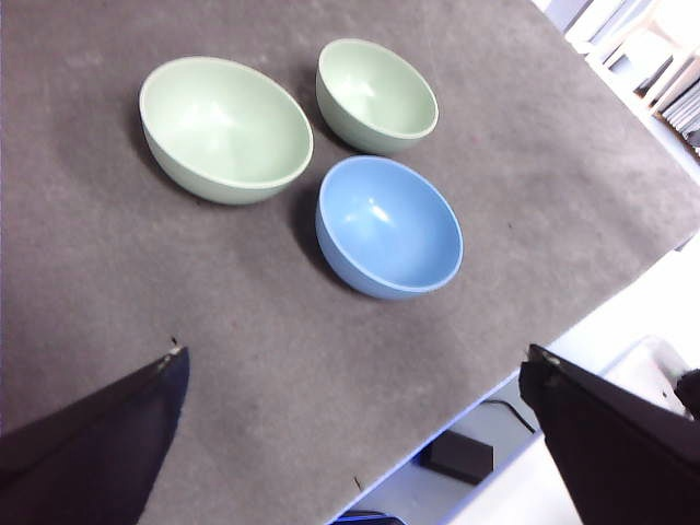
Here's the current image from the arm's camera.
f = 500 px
(1) How far into the scene is the spot at (x=420, y=199), counting from the camera?
Solution: about 47.2 cm
(2) Please identify which of the spot at (x=639, y=380) and the spot at (x=576, y=69) is nearest the camera.
Solution: the spot at (x=639, y=380)
(3) Does the spot at (x=483, y=440) appear deeper in the image than the spot at (x=202, y=224)?
Solution: yep
(4) depth of the spot at (x=610, y=410)
Solution: about 9.6 cm
(5) Where along the depth axis is the spot at (x=375, y=238), counting from the camera?
Solution: about 47.2 cm
